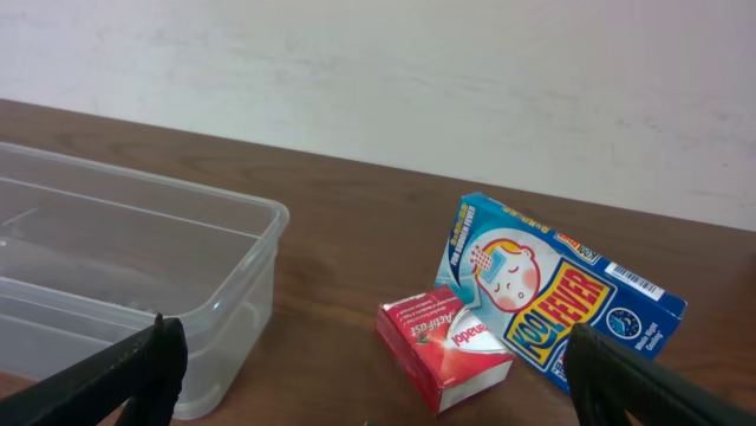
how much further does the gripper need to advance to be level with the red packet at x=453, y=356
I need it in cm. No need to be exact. 13
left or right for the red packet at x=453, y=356 right
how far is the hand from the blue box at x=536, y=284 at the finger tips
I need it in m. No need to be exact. 0.24
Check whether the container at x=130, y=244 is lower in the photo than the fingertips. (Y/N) N
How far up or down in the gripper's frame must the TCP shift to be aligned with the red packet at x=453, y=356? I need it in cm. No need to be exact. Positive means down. 13
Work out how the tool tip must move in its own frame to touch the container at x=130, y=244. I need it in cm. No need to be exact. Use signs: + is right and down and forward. (-22, 10, 23)
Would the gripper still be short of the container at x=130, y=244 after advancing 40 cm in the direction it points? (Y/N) N
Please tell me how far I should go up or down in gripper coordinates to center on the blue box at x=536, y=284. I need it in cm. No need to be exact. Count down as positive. 10
